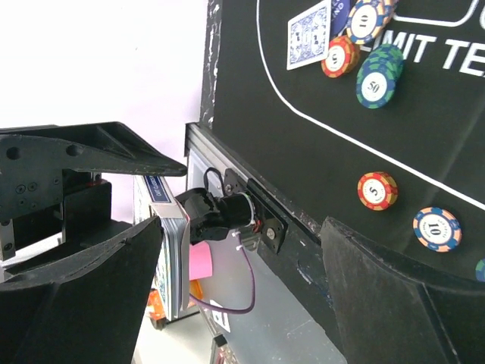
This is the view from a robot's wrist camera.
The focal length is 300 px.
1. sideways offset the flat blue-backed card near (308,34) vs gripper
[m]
0.081 to the right
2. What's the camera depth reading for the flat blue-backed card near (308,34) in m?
0.360
